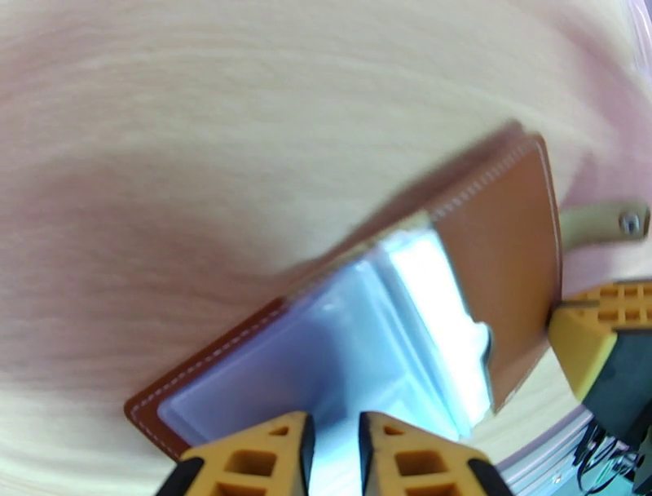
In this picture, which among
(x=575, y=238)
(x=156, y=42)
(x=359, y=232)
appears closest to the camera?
(x=156, y=42)

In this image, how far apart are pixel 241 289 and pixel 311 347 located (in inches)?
0.92

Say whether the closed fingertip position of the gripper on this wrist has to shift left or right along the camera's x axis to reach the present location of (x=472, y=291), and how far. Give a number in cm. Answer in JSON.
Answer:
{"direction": "right", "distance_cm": 4.1}

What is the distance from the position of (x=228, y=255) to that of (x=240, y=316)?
0.016 meters

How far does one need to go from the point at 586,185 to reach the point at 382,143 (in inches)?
4.63

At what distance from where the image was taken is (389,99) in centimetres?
8.5

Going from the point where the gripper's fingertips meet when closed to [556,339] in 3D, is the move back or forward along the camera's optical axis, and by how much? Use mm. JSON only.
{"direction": "forward", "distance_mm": 29}

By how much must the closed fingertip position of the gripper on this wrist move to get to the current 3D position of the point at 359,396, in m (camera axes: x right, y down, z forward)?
(0.006, -0.006, 0.005)

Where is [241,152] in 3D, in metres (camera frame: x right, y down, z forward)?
(-0.021, -0.024, 0.075)

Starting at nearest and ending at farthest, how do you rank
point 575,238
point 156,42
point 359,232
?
1. point 156,42
2. point 359,232
3. point 575,238

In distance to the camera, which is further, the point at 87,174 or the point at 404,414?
the point at 404,414

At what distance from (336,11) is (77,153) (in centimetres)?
7.5

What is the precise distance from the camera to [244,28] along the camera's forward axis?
6.8cm

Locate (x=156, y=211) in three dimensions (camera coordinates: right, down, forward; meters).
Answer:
(-0.040, -0.010, 0.071)

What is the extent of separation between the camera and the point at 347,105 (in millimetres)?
81

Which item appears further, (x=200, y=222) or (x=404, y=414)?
(x=404, y=414)

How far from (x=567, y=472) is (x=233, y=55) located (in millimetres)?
442

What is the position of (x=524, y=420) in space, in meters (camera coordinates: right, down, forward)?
(0.110, 0.094, 0.153)

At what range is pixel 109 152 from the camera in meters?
0.064

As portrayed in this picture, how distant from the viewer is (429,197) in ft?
0.314

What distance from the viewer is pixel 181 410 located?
3.07 inches

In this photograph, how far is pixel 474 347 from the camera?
10.8 centimetres

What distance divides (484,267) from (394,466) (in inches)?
2.56

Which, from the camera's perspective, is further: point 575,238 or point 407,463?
point 575,238

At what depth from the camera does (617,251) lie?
0.515ft

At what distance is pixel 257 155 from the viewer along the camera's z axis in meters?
0.077

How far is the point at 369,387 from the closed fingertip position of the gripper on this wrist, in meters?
0.014
